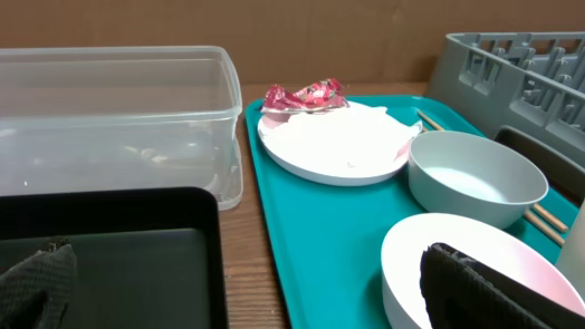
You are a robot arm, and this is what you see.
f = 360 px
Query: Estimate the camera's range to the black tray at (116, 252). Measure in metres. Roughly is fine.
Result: 0.30 m
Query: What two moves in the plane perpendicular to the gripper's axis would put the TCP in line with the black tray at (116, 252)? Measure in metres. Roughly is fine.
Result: Left by 0.11 m and down by 0.15 m
